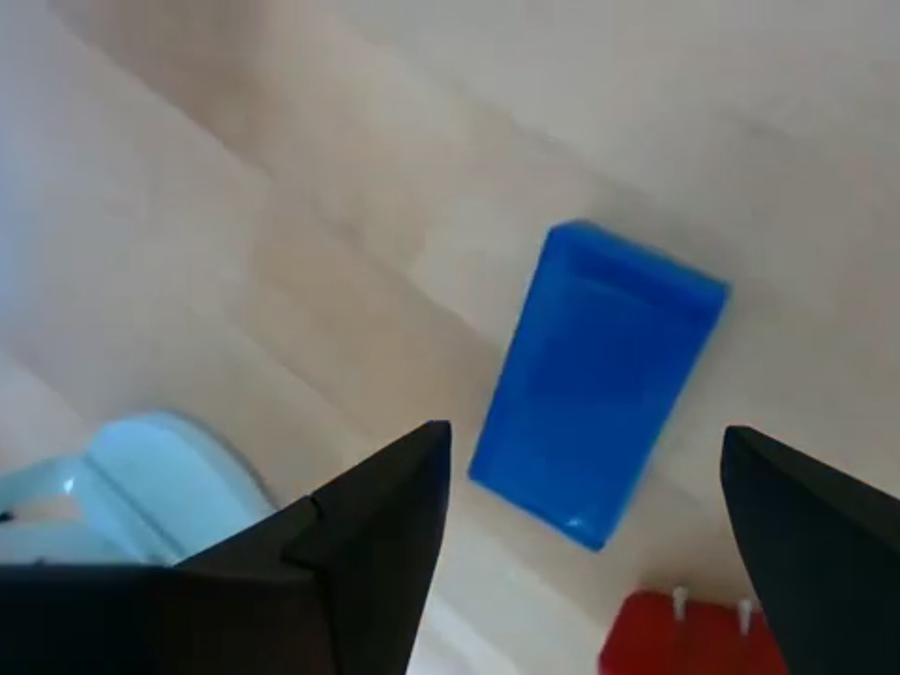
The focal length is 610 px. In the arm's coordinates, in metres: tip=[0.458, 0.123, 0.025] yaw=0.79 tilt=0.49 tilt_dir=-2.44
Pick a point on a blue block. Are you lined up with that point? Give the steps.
Blue block: pixel (621, 310)
Going straight down, the gripper lands at: (608, 424)
Error right in the picture: about 0.002 m
Error up in the picture: about 0.023 m
Picture right, in the arm's axes = (cos(yaw), sin(yaw)) = (cos(0.79), sin(0.79)) = (0.704, 0.710)
Picture up, in the arm's axes = (-sin(yaw), cos(yaw)) = (-0.710, 0.704)
Move = error right * picture right + error up * picture up = 0.002 * (0.704, 0.710) + 0.023 * (-0.710, 0.704) = (-0.015, 0.018) m
New position = tip + move = (0.458, 0.123) + (-0.015, 0.018) = (0.443, 0.141) m
Distance to move = sqrt((-0.015)^2 + 0.018^2) = 0.023 m
Lined up (within 0.02 m)? 0.023 >= 0.02, so no
